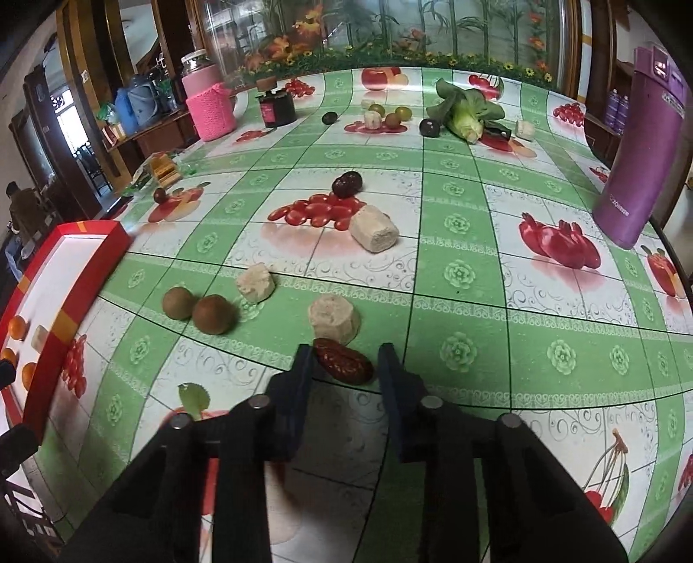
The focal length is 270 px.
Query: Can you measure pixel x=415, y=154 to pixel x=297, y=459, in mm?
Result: 285
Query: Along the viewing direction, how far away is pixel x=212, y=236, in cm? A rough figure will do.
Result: 20
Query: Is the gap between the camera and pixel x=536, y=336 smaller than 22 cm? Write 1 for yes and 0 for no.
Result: 1
